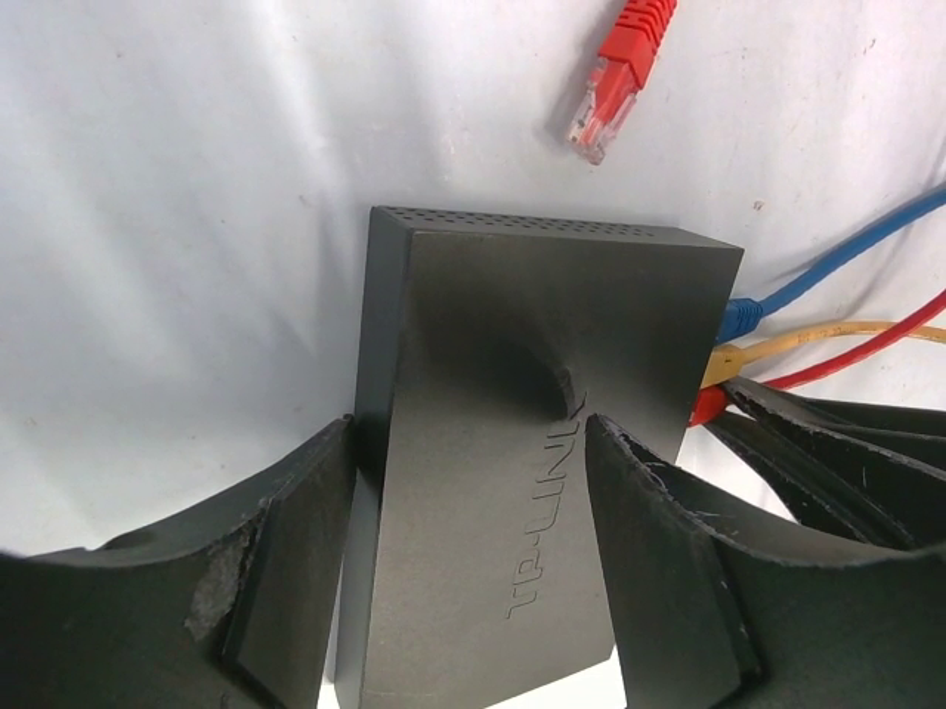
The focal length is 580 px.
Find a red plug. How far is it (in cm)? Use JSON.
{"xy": [628, 50], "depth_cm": 13.5}
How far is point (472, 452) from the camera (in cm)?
14.2
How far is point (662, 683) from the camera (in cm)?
8.9
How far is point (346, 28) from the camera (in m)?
0.113
